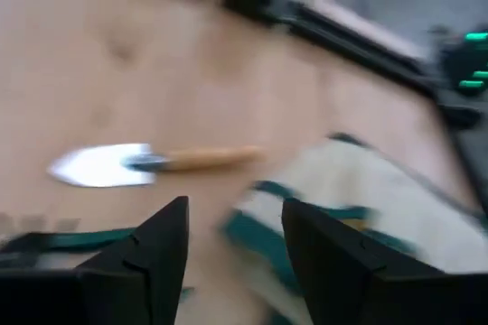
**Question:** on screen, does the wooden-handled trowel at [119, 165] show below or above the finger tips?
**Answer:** The wooden-handled trowel at [119, 165] appears above the finger tips in the image.

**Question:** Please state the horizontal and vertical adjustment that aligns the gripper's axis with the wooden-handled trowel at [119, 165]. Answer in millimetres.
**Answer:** It's 85 millimetres to the left and 29 millimetres down.

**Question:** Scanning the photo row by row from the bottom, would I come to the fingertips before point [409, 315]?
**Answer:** No.

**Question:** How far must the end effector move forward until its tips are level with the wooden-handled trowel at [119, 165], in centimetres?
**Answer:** About 12.3 centimetres along the axis.

